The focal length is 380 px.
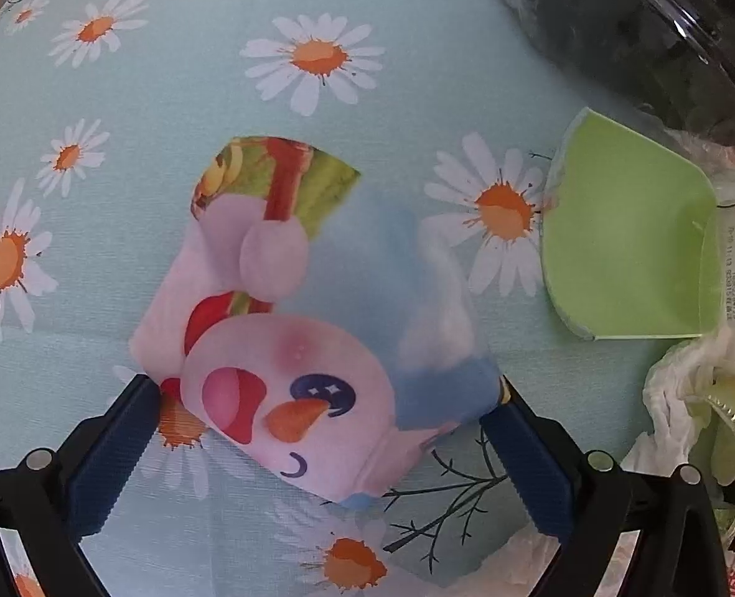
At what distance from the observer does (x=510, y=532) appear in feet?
0.37

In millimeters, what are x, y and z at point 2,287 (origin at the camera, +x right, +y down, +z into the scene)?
(-147, -1, 103)

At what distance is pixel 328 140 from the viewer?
0.425 ft

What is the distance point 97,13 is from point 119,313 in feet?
0.60

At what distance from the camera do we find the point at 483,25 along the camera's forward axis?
153 mm

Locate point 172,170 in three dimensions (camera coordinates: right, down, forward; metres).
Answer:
(-0.070, -0.046, 0.121)

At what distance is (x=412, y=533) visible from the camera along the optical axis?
0.11 m

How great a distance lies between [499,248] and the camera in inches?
5.12

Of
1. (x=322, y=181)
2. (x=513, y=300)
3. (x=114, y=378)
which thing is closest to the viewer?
(x=322, y=181)

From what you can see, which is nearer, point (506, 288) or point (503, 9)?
point (506, 288)

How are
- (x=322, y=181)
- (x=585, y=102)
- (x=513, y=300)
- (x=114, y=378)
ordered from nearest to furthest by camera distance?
(x=322, y=181) → (x=114, y=378) → (x=513, y=300) → (x=585, y=102)

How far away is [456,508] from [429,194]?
108mm

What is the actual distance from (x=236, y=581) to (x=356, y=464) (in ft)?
0.22

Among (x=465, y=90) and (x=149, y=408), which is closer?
(x=149, y=408)

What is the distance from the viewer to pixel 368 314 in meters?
0.09

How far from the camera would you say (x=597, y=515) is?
5.5 cm

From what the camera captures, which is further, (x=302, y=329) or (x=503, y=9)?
(x=503, y=9)

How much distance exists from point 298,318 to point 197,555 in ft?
0.31

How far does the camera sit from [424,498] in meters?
0.11

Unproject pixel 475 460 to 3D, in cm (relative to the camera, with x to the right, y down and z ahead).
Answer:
(3.7, 5.4, 11.7)

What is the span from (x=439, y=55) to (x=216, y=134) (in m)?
0.10

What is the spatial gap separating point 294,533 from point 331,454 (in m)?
0.04

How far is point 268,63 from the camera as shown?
134mm
